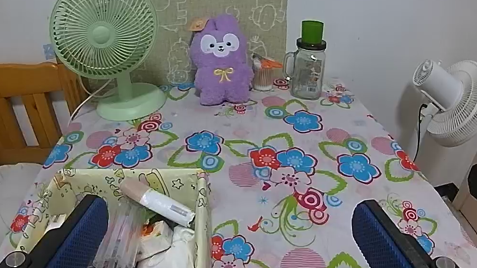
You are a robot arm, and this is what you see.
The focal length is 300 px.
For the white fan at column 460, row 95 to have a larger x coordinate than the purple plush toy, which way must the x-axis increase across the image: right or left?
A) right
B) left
A
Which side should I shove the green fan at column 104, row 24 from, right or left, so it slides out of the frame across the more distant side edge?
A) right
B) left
B
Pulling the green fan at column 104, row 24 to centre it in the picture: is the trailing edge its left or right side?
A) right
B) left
B
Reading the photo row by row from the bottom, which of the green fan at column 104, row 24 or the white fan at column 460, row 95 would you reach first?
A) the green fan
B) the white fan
B
